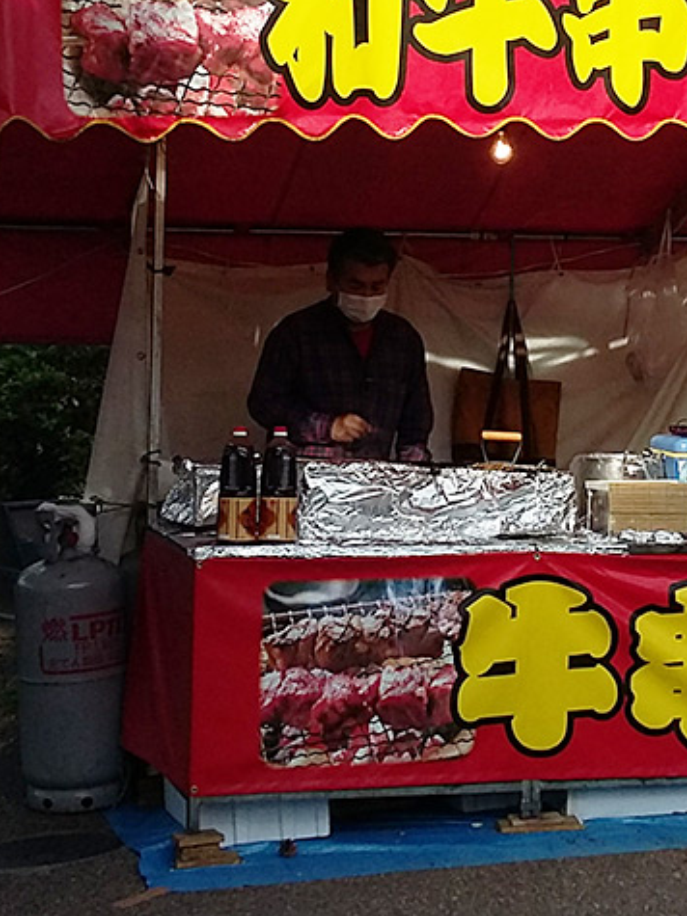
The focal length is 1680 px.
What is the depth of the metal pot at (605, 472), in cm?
568.8
